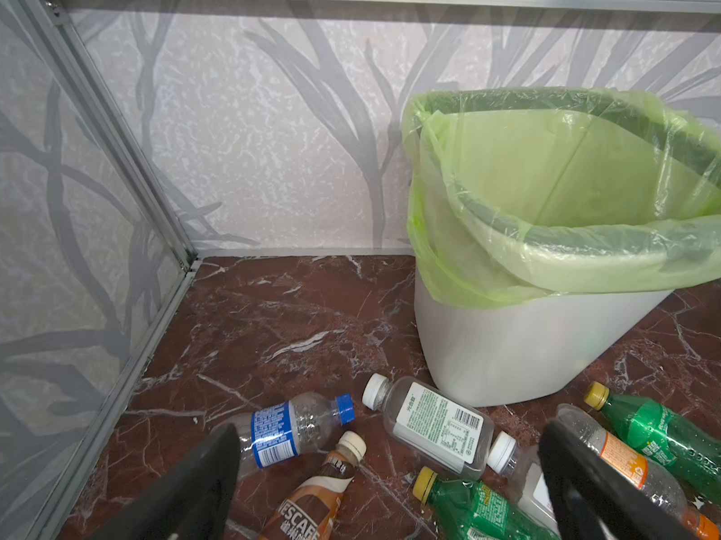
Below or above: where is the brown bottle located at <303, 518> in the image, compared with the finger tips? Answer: In the image, the brown bottle located at <303, 518> is below the finger tips.
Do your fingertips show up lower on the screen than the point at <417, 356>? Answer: Yes.
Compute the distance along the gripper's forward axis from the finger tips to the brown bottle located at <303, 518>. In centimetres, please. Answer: 10 centimetres from the fingertips.
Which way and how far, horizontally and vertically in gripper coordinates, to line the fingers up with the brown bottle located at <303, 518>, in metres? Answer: It's 0.08 metres left and 0.24 metres down.
